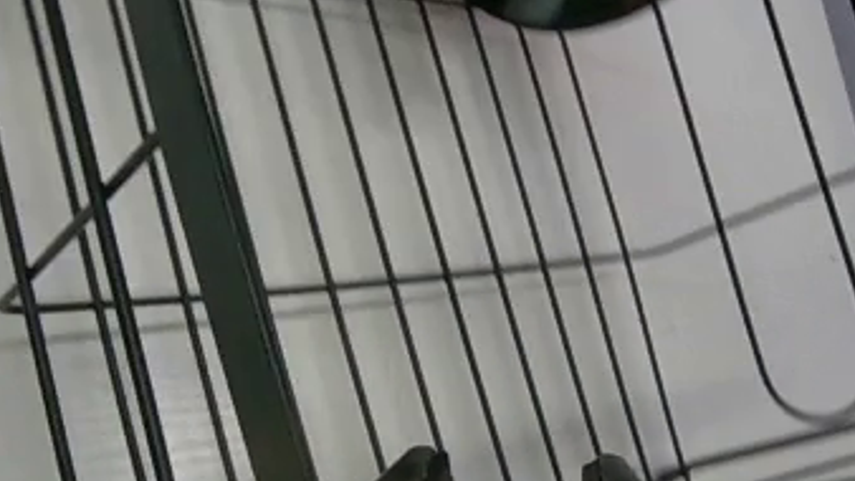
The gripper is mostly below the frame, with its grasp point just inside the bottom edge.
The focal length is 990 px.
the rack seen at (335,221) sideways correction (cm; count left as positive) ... 7.6
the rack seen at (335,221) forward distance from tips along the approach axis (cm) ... 19.0
